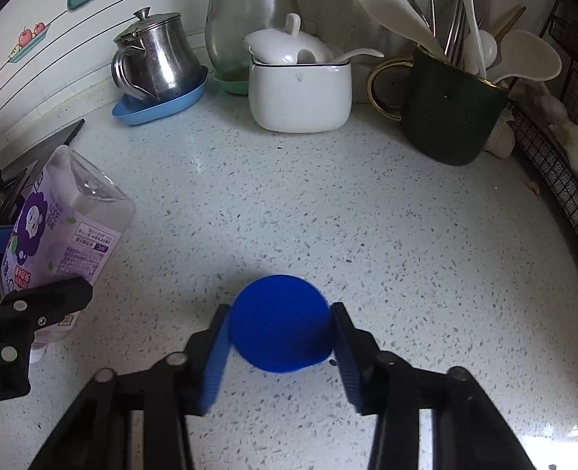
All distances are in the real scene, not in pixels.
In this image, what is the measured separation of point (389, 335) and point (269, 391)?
0.068 meters

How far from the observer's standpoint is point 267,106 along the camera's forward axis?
198mm

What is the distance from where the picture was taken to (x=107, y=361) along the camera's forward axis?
0.111 meters

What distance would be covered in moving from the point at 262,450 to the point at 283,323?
2.61 inches

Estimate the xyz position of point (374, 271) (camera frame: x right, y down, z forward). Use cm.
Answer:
(4.9, 2.1, 14.0)

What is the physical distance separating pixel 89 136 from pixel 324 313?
1.200 ft

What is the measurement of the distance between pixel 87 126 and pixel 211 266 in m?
0.338

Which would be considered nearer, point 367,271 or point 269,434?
point 269,434

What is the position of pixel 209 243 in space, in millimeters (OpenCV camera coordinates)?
(-51, 6, 157)

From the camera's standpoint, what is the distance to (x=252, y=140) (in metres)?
0.215

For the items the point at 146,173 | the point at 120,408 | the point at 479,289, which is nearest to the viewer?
the point at 120,408

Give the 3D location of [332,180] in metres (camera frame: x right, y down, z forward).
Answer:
(0.032, -0.040, 0.182)

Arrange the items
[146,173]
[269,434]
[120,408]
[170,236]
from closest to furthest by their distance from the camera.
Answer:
[120,408] → [269,434] → [170,236] → [146,173]

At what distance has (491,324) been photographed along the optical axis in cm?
11.4

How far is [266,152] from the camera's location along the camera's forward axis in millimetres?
204

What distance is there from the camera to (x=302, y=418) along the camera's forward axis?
3.86 inches

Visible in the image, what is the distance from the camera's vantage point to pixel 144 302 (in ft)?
0.441

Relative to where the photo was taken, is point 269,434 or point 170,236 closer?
point 269,434

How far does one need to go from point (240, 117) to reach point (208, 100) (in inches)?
2.71

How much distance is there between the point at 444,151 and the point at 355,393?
21.5 centimetres

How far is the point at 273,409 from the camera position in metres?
0.101

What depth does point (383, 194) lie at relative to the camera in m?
0.171

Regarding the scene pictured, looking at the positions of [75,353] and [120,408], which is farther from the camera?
[75,353]
